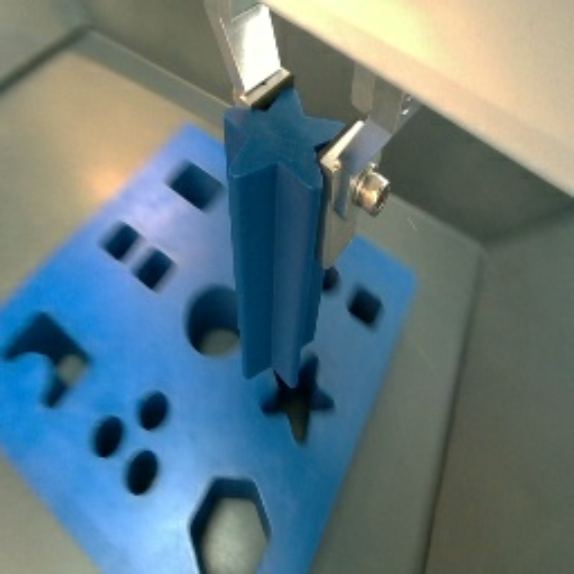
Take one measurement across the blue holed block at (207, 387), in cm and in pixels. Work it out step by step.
Physical size ≈ 22.7 cm
Edge pixels: (36, 273), (342, 477)
Size in the image = √((342 - 36)² + (477 - 273)²) = 368 px
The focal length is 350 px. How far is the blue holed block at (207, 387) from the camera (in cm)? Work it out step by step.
Depth = focal length · physical size / size in the image = 350 · 22.7 / 368 = 21.6 cm
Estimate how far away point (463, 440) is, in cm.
25.2
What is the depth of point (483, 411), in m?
0.254
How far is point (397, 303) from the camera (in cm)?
25.7
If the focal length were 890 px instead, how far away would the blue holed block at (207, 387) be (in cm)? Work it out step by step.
Depth = focal length · physical size / size in the image = 890 · 22.7 / 368 = 54.9 cm
